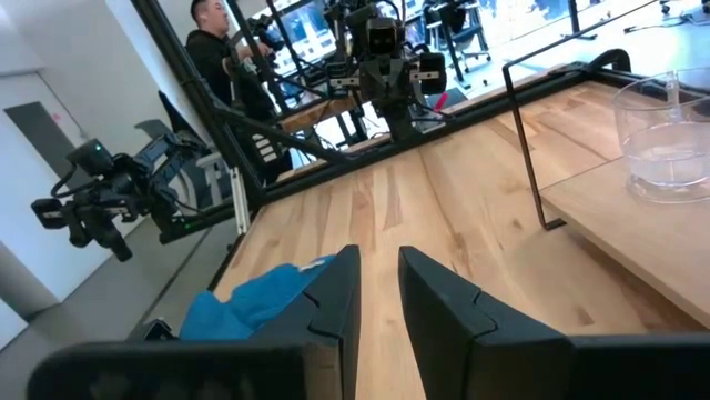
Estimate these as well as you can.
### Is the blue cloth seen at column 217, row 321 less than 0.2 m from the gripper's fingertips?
no

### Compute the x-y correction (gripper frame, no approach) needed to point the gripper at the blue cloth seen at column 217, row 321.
0.176 m left, 0.238 m down

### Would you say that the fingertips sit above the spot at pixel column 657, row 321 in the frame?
yes

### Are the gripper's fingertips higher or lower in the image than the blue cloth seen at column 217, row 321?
higher

